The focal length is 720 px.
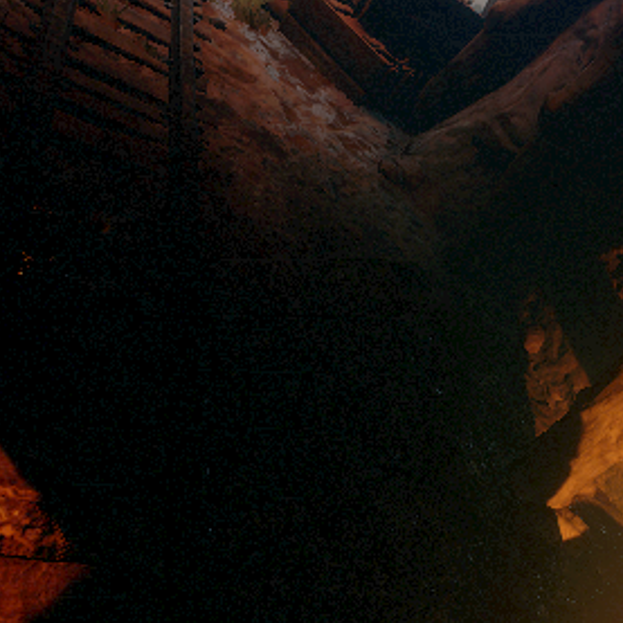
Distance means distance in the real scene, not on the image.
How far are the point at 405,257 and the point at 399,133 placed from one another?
1.88 metres

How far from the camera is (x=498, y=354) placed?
463 cm

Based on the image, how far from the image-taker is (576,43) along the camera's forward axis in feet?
16.7

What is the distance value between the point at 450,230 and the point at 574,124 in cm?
130

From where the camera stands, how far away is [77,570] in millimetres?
2225

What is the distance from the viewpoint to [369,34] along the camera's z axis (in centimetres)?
643

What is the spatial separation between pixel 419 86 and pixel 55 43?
375cm

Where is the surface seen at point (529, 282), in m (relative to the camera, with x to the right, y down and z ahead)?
(1.63, -0.21, 5.11)

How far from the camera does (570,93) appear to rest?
4.38 meters

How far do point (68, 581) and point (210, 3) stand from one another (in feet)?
16.9

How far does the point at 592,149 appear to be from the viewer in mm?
4429

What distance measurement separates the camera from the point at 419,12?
6.28 metres

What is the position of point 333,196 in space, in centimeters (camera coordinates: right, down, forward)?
(20, -75, 492)

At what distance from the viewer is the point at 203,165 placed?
4243 millimetres

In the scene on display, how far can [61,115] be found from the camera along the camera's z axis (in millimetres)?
3857

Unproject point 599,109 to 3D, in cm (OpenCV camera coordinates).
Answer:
(180, -125, 430)

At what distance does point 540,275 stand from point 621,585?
2348 millimetres

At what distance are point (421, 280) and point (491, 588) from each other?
7.31 ft
